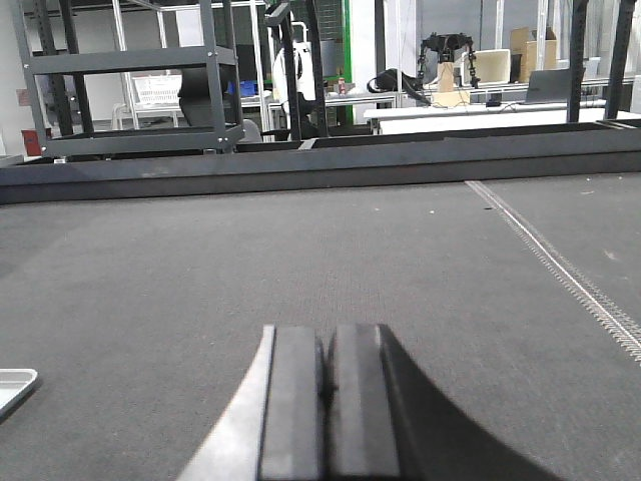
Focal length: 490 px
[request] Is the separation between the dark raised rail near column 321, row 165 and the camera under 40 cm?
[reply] no
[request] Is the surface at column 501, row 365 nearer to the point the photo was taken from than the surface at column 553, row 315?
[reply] yes
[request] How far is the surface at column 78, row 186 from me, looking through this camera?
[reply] 101.3 cm
